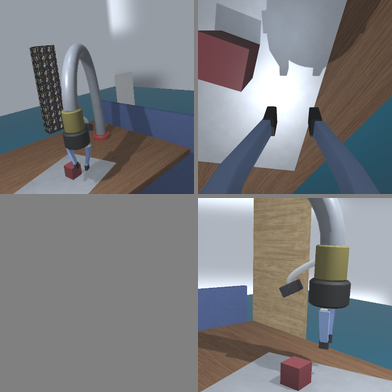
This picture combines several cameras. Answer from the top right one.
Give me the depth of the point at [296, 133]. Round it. 9 in.
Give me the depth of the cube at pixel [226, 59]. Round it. 5 in.
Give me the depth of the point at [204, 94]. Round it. 7 in.
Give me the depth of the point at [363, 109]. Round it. 8 in.
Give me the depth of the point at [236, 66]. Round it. 5 in.
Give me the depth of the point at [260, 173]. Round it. 11 in.
